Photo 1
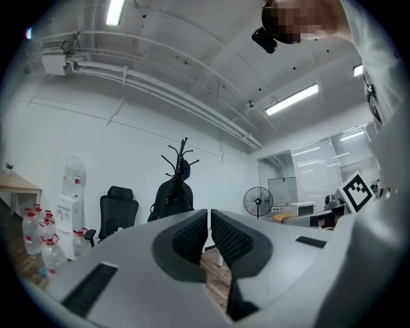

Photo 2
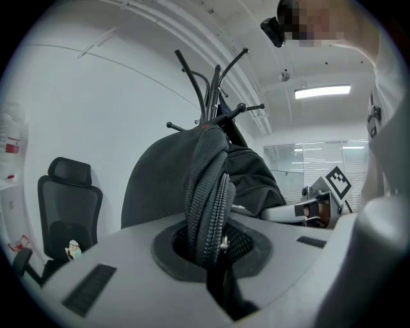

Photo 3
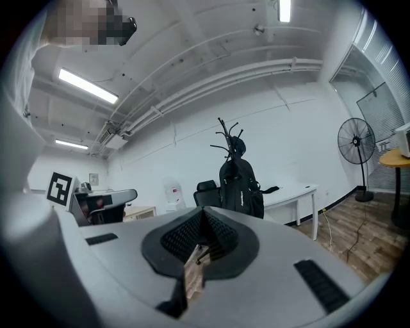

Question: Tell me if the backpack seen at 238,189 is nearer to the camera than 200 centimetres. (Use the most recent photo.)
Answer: yep

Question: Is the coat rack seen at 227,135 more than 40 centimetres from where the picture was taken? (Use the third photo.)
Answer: yep

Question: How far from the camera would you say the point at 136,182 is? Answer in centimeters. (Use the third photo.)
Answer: The image puts the point at 136,182 at a depth of 244 centimetres.

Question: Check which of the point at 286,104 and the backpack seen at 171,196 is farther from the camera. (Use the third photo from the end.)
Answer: Given the point at 286,104 and the backpack seen at 171,196, the farther one from the lens is the point at 286,104.

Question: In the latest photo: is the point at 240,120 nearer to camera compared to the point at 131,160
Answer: yep

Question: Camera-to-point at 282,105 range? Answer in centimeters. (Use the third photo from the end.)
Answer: From the lens, the point at 282,105 is about 145 centimetres away.

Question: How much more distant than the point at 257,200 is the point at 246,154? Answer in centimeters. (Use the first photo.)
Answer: With the point at 257,200 set to zero depth, the point at 246,154 sits at 87 centimetres.

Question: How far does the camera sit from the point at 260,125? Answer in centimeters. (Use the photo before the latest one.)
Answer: In camera coordinates, the point at 260,125 has a depth of 214 centimetres.

